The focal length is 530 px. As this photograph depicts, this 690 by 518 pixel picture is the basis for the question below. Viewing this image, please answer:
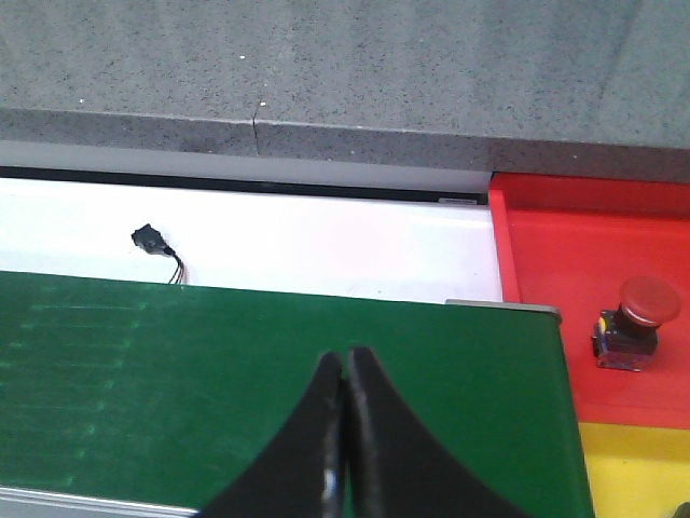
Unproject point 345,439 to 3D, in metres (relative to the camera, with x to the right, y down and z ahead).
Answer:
(0.000, 0.032, 0.087)

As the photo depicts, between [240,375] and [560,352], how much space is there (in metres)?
0.206

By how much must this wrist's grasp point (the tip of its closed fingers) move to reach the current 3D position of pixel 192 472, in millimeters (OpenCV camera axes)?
(-88, 94, 182)

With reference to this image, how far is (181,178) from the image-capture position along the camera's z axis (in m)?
0.557

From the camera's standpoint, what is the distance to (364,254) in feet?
1.605

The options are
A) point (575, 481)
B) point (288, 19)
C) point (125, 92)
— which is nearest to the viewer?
point (575, 481)

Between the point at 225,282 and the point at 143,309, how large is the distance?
10.6 centimetres

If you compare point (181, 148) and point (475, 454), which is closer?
point (475, 454)

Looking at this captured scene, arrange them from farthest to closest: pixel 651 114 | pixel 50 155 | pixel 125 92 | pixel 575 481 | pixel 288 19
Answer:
1. pixel 288 19
2. pixel 50 155
3. pixel 125 92
4. pixel 651 114
5. pixel 575 481

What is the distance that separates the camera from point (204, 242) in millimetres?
501

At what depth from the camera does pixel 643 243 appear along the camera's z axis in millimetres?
488

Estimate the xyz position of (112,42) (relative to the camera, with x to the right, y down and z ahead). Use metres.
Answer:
(-0.249, -0.216, 0.562)

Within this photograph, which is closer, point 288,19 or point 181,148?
point 181,148

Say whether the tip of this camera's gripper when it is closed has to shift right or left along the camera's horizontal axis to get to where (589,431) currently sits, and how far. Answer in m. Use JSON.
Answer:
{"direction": "right", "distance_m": 0.158}

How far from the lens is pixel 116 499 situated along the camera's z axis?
0.292 meters

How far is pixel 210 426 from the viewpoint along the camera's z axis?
0.316m

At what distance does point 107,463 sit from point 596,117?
45.6 cm

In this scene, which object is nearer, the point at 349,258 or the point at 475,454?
the point at 475,454

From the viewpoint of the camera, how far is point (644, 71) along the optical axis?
513 mm

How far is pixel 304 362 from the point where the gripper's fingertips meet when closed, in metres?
0.231

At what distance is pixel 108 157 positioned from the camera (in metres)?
0.540

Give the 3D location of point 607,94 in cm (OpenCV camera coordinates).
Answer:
(23.7, -14.0, 48.8)

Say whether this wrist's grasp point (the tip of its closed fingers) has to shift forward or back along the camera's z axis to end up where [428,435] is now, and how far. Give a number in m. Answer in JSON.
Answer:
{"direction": "back", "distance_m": 0.038}

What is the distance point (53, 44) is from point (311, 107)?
29.9 cm

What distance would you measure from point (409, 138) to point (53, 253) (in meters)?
0.343

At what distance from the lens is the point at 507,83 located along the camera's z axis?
1.651ft

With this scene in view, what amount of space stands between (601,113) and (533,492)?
33.2 cm
